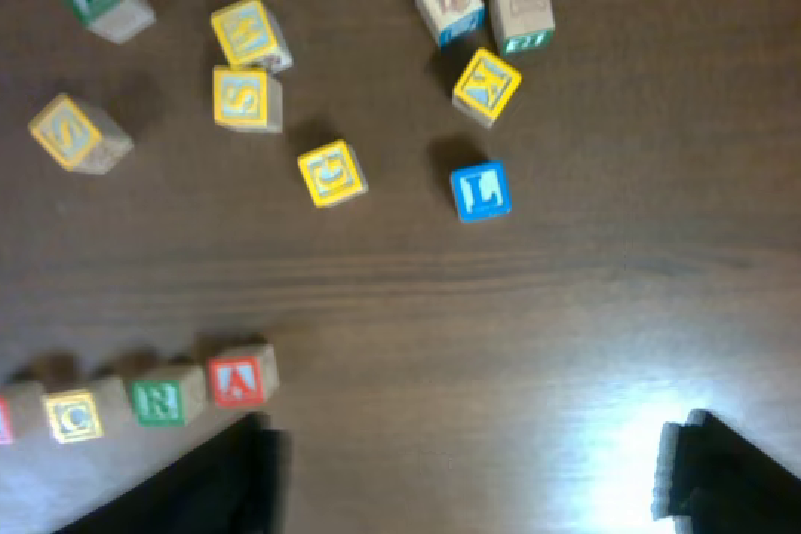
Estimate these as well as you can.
Sweeping sideways from the photo's centre, which direction gets you to the block at (74, 131) before you hit the edge, right or left?
=> left
Listing the block at (74, 131) and the yellow cube at (335, 178) by position from left to right, someone accidentally reversed the order. Which ended up last, the yellow cube at (335, 178) or the block at (74, 131)?
=> the block
If a rail moved the gripper sideways until it reached the yellow cube at (335, 178), would it carry the gripper right or left in the camera image?
=> left
